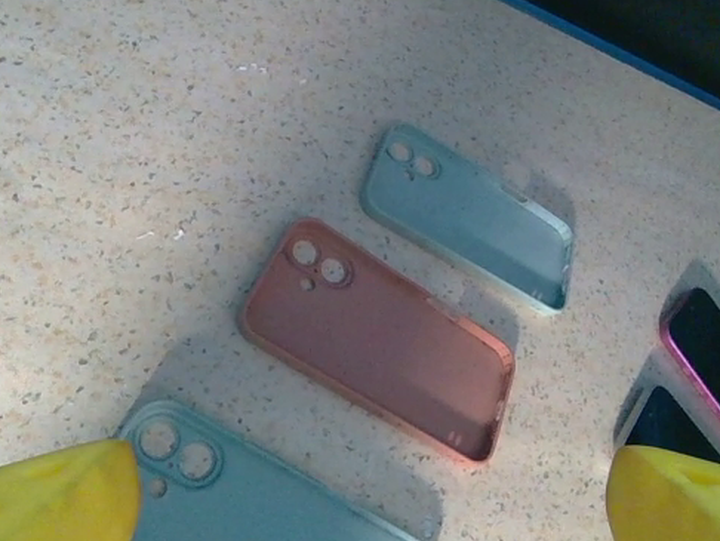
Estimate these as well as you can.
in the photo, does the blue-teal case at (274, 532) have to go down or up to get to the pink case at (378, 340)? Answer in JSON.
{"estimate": "up"}
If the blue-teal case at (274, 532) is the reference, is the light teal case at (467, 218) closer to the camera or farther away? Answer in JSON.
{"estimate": "farther"}
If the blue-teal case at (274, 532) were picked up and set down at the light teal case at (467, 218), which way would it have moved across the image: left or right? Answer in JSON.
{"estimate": "right"}
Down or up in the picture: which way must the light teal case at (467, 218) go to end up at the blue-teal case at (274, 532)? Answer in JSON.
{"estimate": "down"}
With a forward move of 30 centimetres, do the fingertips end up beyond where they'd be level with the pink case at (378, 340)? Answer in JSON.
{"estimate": true}
